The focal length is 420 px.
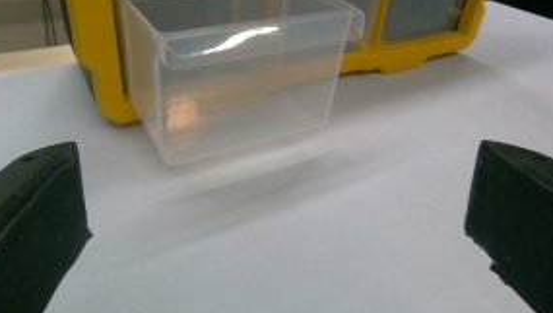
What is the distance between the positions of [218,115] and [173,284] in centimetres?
9.8

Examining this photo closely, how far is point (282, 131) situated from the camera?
280 millimetres

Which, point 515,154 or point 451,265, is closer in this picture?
point 515,154

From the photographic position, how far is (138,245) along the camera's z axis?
21.7cm

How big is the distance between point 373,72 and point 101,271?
1.010ft

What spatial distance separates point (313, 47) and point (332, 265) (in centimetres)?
12.0

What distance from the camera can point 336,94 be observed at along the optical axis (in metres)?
0.370

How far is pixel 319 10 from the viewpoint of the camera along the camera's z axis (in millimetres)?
259

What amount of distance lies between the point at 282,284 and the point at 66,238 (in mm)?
145

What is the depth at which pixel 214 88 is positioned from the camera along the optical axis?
23.4 centimetres

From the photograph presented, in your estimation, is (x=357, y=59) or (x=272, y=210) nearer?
(x=272, y=210)

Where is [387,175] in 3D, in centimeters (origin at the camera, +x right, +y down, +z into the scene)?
(7.2, 1.2, 28.9)

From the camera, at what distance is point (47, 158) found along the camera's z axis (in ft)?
0.263

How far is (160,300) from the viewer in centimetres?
19.5

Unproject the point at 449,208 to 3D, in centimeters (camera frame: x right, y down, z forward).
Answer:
(10.4, 3.2, 27.1)

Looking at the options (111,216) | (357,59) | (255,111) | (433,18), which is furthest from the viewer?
(433,18)

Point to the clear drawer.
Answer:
(239, 65)

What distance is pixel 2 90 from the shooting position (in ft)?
1.053
